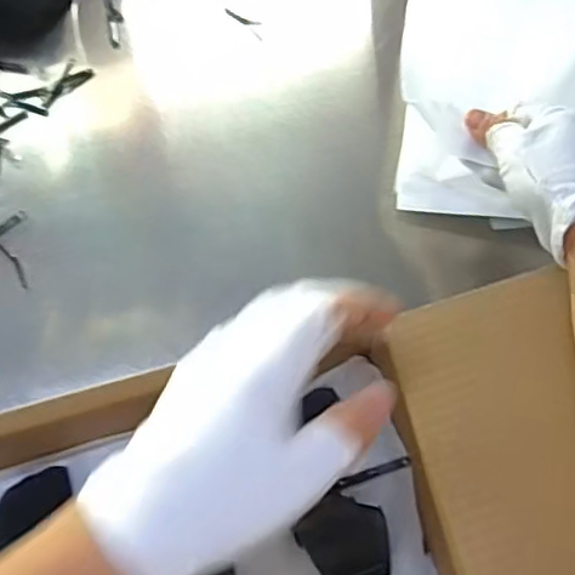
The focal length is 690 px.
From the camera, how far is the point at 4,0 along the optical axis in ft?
1.970

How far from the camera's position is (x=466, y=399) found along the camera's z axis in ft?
1.365

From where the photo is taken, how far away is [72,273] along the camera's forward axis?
96.8 centimetres

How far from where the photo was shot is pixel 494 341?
0.417 metres

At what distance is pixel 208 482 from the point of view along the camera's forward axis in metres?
0.264

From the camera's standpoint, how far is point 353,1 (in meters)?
0.916

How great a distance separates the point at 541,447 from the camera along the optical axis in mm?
401

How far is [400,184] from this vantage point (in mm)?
544

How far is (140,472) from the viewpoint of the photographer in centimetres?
27.9
